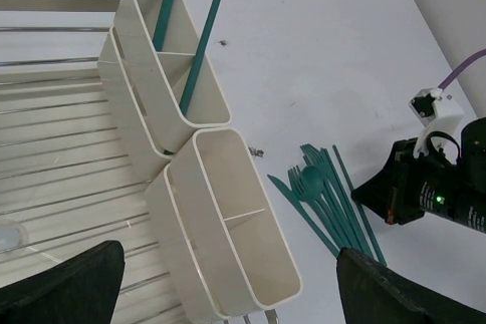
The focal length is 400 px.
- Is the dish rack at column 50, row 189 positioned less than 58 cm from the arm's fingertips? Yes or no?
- yes
